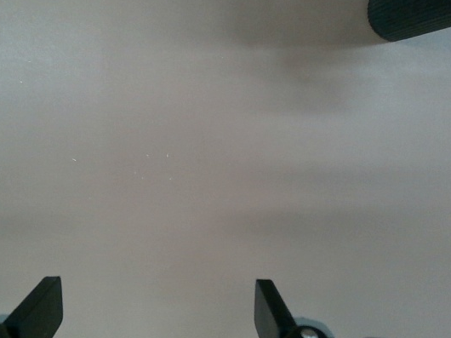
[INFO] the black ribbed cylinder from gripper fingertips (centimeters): 44.9
